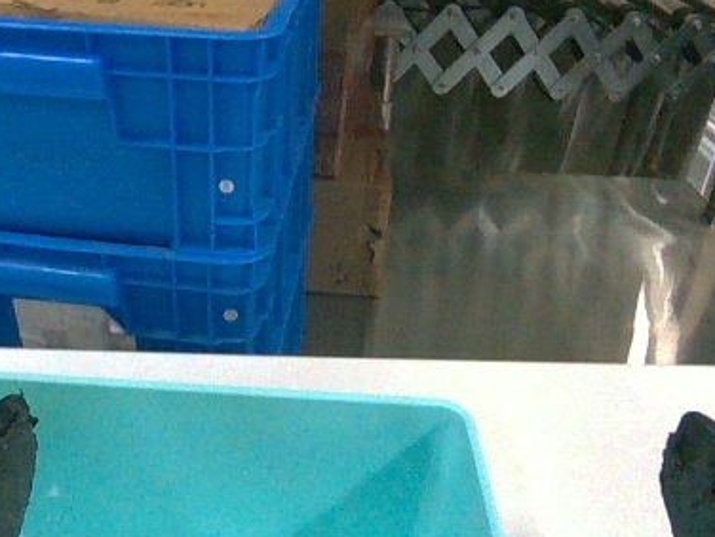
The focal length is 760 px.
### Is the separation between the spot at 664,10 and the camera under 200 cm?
Yes.

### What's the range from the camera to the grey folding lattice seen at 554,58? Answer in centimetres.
144.5 cm.

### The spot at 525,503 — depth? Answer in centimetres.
43.2 cm.

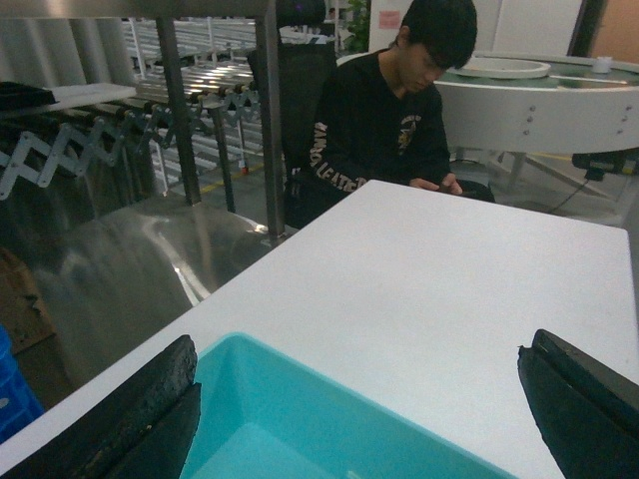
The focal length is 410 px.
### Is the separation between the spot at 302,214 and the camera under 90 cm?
No.

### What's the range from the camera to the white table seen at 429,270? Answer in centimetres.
58.7 cm.

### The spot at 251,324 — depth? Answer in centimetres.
48.5 cm.

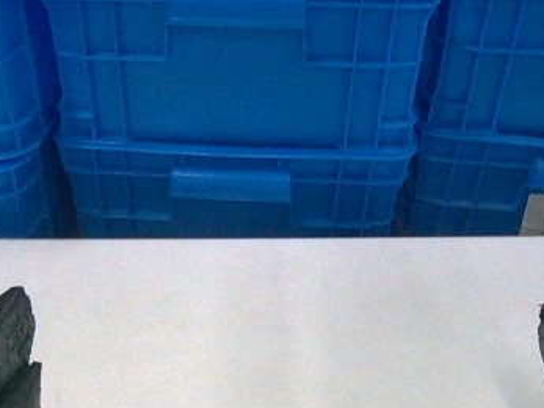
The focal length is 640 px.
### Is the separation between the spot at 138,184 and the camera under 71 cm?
Yes.

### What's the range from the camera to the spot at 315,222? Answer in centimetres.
57.5 cm.

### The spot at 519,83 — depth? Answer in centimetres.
53.9 cm.

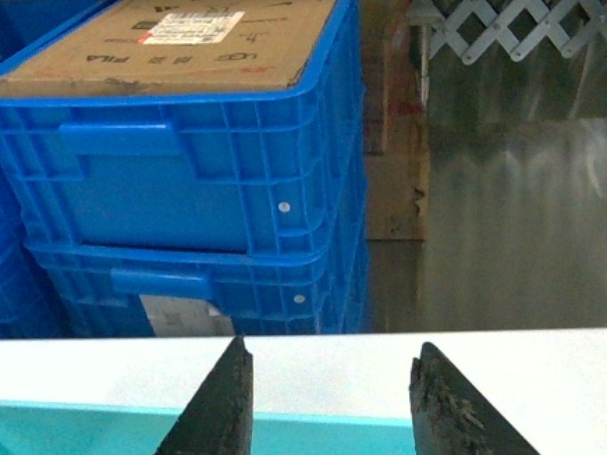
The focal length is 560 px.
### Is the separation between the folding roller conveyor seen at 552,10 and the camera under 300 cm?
Yes.

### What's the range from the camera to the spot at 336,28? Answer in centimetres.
54.4 cm.

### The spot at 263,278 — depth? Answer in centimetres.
52.0 cm.

